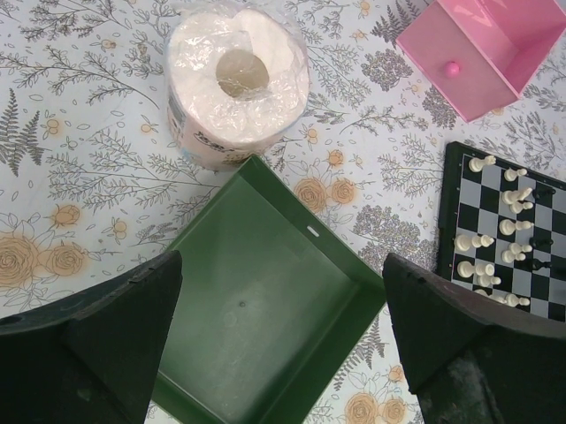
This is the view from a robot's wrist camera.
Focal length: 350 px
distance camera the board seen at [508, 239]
0.438 meters.

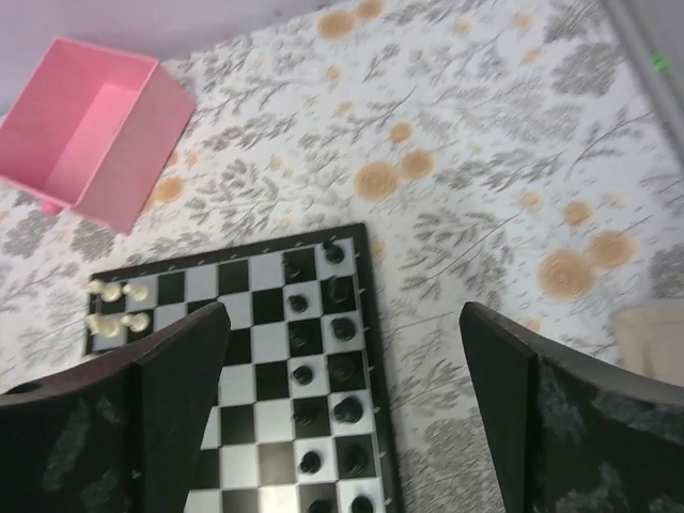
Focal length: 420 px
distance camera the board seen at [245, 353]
0.358 meters.

